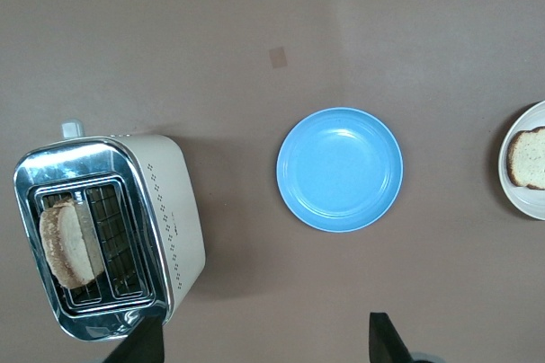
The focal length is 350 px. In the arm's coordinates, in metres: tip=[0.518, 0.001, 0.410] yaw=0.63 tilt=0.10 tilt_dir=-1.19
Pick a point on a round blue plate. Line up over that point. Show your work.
Round blue plate: pixel (340, 167)
Spot straight below the gripper: (290, 181)
Gap right in the picture ≈ 0.081 m
Gap up in the picture ≈ 0.020 m
Picture right, in the arm's axes = (cos(yaw), sin(yaw)) = (cos(0.63), sin(0.63)) = (0.808, 0.589)
Picture up, in the arm's axes = (-sin(yaw), cos(yaw)) = (-0.589, 0.808)
Move = gap right × picture right + gap up × picture up = 0.081 × (0.808, 0.589) + 0.020 × (-0.589, 0.808) = (0.054, 0.064) m
New position = tip + move = (0.518, 0.001) + (0.054, 0.064) = (0.572, 0.065) m
Length of the move = √(0.054² + 0.064²) = 0.084 m
Lined up to begin with (within 0.02 m)? 0.084 ≥ 0.02, so no
